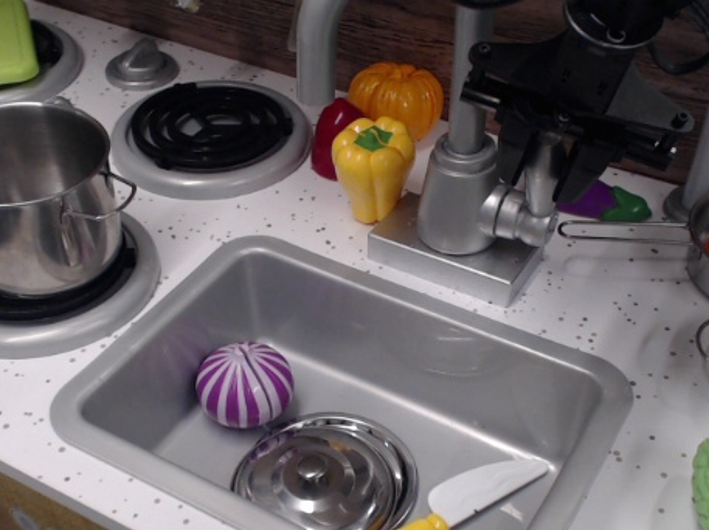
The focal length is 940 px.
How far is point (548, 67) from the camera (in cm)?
43.2
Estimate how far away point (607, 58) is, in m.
0.397
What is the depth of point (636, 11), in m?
0.370
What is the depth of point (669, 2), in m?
0.364
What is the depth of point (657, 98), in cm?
42.7
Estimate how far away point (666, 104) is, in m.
0.425
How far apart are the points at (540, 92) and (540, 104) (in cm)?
1.9
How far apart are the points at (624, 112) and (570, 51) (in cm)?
4.0
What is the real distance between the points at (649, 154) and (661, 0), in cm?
8.2
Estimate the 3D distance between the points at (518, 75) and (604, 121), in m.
0.048
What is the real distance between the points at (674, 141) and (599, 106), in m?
0.040
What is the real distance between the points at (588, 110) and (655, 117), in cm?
3.0
